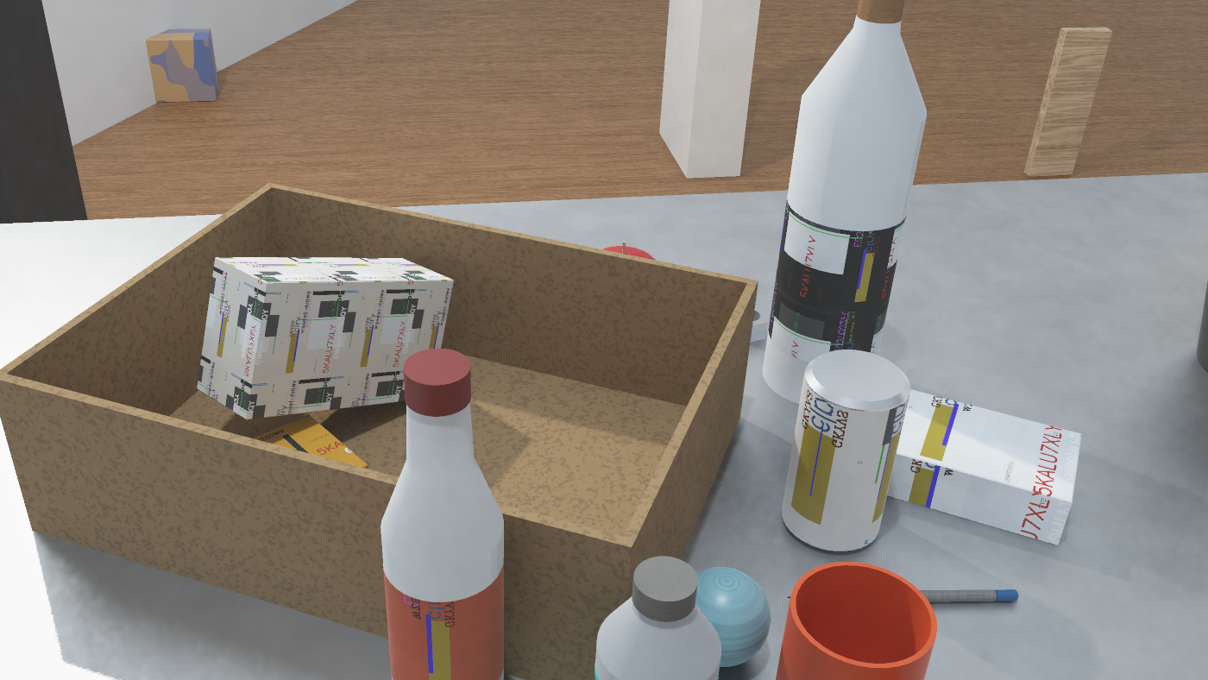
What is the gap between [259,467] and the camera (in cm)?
65.5

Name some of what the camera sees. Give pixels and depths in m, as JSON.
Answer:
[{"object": "box", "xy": [985, 466], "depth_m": 0.798}, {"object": "ball", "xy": [734, 612], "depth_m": 0.655}]

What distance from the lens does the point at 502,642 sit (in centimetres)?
61.3

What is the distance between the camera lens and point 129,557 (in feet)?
2.42

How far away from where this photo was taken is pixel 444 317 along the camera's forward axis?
872mm

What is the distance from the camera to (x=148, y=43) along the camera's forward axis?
3678 millimetres

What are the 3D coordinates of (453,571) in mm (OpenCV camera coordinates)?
(-71, 109, 553)

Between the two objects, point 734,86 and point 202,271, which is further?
point 734,86

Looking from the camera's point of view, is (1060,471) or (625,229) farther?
(625,229)

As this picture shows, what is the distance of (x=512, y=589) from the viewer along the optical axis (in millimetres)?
638

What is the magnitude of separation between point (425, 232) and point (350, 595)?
12.52 inches

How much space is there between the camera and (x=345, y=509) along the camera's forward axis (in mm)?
649

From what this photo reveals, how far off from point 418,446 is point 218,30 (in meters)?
3.85

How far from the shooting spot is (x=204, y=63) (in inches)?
147.39

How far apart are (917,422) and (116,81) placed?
335.3 centimetres

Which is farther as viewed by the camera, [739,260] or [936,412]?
[739,260]

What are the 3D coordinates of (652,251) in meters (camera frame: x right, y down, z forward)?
(0.047, -0.085, 1.124)

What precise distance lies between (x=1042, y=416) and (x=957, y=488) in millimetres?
163
